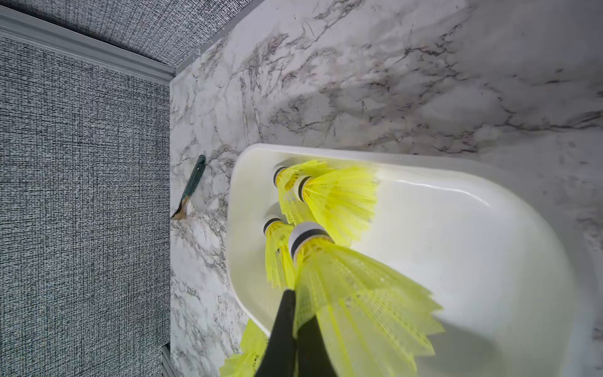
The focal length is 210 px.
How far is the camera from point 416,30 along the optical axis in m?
0.171

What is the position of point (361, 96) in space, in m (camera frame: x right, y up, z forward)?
(0.065, 0.078, 0.202)

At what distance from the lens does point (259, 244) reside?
0.839 ft

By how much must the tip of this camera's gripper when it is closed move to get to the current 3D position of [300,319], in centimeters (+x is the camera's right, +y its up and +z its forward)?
(0.2, 0.6, -2.1)

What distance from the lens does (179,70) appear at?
55.6cm

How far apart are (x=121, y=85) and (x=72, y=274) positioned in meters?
0.435

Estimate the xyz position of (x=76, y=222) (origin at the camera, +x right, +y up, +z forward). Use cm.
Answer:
(-49.9, -8.5, 48.5)

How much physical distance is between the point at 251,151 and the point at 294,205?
68mm

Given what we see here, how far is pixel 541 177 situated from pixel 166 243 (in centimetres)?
74.1

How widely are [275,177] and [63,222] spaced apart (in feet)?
1.805

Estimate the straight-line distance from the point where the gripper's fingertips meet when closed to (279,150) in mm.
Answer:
120

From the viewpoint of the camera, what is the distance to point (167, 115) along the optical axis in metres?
0.613

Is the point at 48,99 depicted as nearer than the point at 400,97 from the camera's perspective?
No

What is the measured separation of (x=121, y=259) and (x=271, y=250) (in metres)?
0.537

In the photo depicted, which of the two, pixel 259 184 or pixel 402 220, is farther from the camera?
pixel 259 184

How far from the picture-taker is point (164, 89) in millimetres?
602

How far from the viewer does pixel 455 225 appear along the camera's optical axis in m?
0.153

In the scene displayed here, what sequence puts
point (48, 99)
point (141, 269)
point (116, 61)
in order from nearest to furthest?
1. point (48, 99)
2. point (116, 61)
3. point (141, 269)

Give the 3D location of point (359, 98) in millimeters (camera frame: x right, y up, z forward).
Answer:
(63, 76, 203)

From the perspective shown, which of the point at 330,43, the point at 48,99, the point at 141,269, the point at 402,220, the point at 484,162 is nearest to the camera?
the point at 484,162

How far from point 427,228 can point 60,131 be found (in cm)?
69.6

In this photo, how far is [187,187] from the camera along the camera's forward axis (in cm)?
45.2

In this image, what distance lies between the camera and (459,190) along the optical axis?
0.496 feet

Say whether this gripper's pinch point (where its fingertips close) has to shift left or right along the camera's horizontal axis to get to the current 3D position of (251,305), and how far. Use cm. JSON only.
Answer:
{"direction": "left", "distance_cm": 4.5}

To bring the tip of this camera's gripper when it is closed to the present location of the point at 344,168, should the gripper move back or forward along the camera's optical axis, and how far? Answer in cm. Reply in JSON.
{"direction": "forward", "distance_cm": 9.6}

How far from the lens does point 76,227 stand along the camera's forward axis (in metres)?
0.485
